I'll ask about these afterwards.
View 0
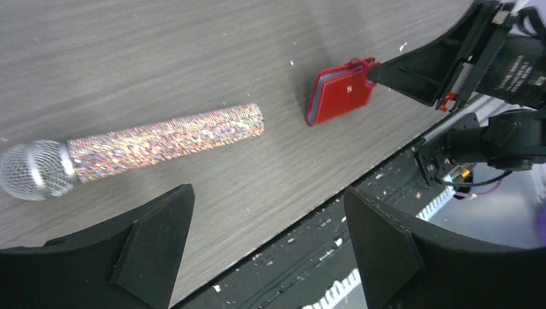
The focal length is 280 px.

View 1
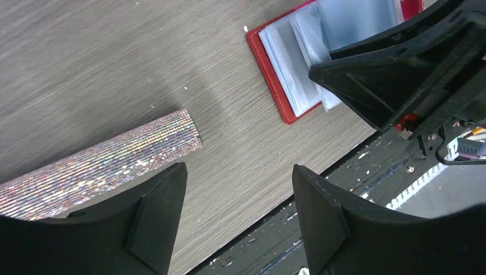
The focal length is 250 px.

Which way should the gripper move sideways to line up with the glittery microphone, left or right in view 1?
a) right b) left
b)
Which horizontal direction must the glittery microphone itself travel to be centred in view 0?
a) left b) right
b)
